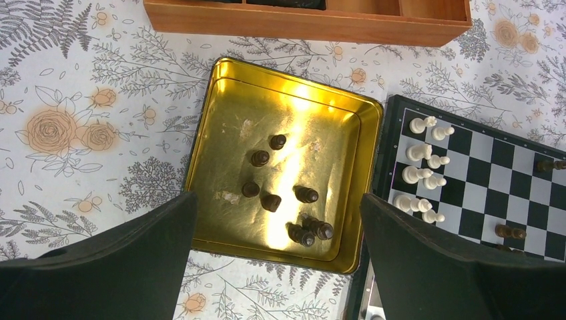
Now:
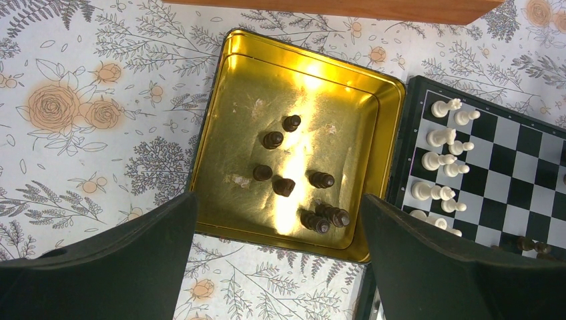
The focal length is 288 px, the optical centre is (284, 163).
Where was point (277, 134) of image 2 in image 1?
[263, 153]
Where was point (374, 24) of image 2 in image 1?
[354, 47]
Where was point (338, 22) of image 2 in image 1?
[320, 46]
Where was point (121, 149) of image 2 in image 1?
[115, 169]
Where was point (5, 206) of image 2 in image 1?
[3, 226]
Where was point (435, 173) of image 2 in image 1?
[415, 185]
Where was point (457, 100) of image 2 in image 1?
[432, 117]
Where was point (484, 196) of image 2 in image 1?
[462, 207]
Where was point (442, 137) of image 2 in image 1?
[420, 152]
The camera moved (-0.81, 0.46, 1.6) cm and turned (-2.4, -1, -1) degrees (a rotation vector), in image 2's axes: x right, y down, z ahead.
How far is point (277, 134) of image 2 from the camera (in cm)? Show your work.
Match in image 1: (263, 153)
Lens distortion: small
Corrected for the turn = (263, 153) rotated by (2.4, 1, 1) degrees = (268, 141)
Disparity in x = 268 - 277 = -9 px, too small to triangulate
Estimated depth ≈ 24.5 cm
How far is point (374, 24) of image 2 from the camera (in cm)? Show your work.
Match in image 1: (354, 47)
Lens distortion: small
Corrected for the turn = (354, 47) rotated by (2.4, 1, 1) degrees = (363, 33)
Disparity in x = 363 - 374 = -11 px
Pixels from centre = 363 - 284 = 79 px
Depth = (focal length · move right - pixels from centre · move ahead) / disparity = (288 · (-0.81) - 79 · 1.6) / (-11) = (-233.28 - 126.4) / (-11) = -359.68 / (-11) = 32.7 cm
